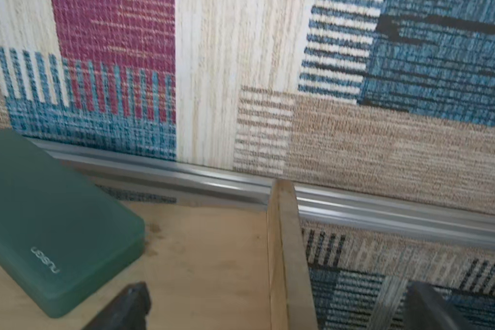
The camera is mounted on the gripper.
Query: I need to line up with the teal case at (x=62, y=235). How far sideways in inches?
Result: left: 5.8
Query: How far forward is the teal case, measured from the fingertips along where the gripper points in inches? Leave out the unit.
Result: 3.9
